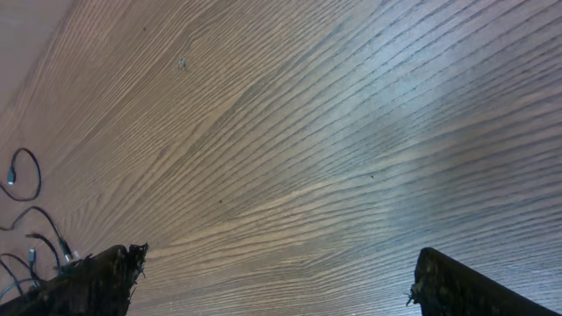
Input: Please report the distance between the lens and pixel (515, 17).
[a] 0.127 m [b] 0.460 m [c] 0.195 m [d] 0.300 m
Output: [c] 0.195 m
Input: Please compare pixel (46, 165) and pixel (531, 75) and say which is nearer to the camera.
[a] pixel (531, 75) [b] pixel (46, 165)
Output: [a] pixel (531, 75)
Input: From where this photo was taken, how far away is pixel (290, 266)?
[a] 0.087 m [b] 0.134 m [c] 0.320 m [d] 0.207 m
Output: [c] 0.320 m
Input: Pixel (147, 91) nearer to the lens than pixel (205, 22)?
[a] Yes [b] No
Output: [b] No
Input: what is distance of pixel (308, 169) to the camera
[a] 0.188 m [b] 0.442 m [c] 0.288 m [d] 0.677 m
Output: [c] 0.288 m
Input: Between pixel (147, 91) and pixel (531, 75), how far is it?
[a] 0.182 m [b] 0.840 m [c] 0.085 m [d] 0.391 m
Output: [d] 0.391 m
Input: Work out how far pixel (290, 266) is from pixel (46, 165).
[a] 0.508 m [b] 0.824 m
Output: [a] 0.508 m
